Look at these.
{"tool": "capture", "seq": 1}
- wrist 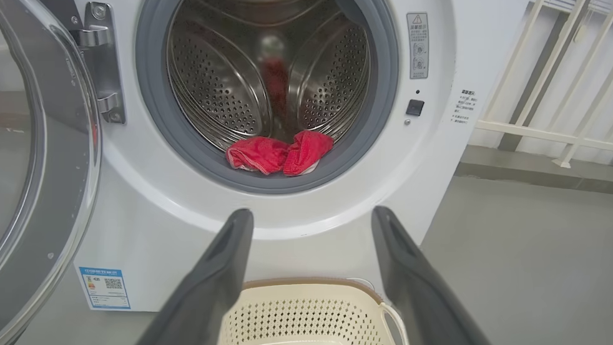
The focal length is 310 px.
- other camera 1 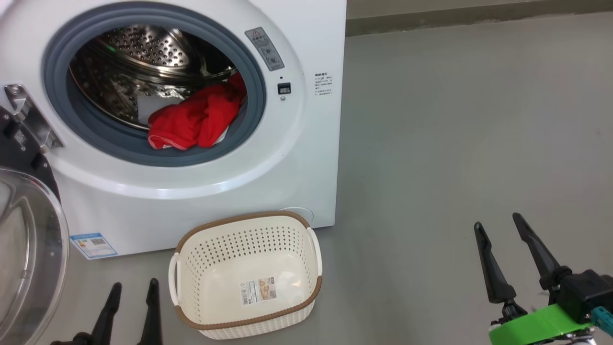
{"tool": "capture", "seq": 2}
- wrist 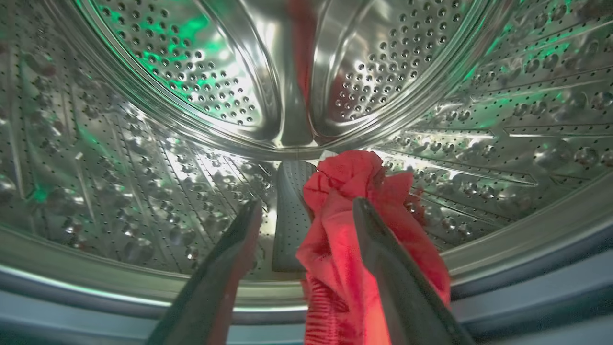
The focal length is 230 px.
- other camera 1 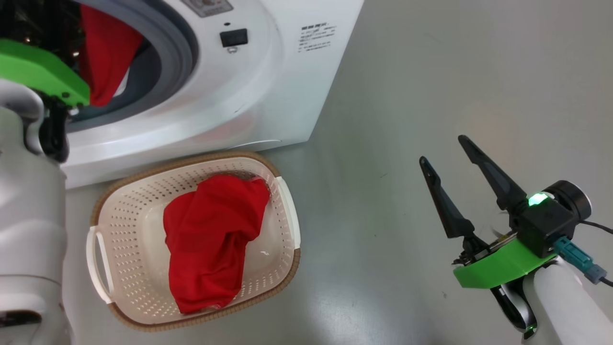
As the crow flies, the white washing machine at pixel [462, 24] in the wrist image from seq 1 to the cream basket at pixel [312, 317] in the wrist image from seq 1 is 21.7 inches.
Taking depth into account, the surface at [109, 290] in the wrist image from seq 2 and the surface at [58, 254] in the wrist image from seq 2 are 1.6 inches apart.
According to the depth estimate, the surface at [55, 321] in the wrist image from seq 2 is 4.8 inches from the camera.
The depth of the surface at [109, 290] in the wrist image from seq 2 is 5.3 inches.
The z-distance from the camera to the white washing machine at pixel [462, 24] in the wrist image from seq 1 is 15.2 inches.
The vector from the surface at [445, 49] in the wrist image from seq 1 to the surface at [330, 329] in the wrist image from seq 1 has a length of 21.4 inches.
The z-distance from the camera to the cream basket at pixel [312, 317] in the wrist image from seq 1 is 23.3 inches.
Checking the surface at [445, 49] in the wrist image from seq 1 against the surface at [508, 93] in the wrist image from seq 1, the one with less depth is the surface at [445, 49] in the wrist image from seq 1.
